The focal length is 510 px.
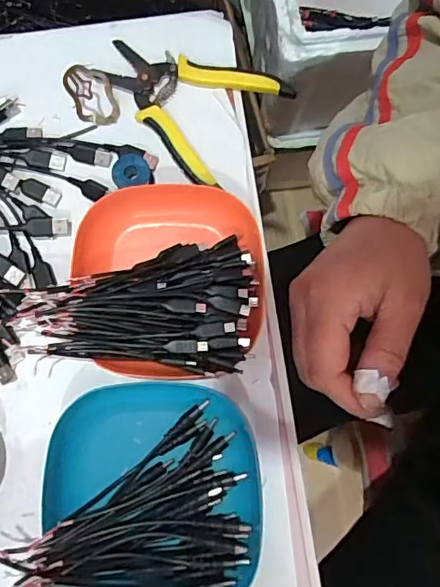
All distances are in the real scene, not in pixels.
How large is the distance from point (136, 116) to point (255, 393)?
239 millimetres

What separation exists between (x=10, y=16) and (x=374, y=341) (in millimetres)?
608

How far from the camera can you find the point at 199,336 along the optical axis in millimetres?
360

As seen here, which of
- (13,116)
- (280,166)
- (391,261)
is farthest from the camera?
(280,166)

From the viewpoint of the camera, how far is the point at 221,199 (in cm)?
38.5

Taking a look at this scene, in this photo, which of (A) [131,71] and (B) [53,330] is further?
(A) [131,71]

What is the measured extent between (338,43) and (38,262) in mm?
374

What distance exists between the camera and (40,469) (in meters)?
0.390

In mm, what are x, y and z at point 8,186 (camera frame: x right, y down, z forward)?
(-175, -90, 400)

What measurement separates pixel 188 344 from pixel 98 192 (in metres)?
0.146

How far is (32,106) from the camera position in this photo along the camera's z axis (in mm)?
418

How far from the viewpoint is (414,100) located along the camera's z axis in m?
0.343

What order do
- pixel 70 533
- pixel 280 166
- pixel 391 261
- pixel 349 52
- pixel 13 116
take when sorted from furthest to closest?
1. pixel 280 166
2. pixel 349 52
3. pixel 13 116
4. pixel 70 533
5. pixel 391 261

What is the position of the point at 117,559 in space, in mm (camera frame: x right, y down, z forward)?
(-68, 164, 358)

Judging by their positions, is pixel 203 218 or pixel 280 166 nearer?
pixel 203 218

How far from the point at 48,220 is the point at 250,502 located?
24.8 cm

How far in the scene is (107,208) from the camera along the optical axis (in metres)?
0.381

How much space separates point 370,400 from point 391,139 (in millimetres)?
156

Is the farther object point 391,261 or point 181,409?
point 181,409

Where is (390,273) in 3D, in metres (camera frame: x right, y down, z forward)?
(0.092, -0.014, 0.294)

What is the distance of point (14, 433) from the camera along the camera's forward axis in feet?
1.283

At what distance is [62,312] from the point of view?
1.157ft

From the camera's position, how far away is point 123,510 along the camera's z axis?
1.210 feet
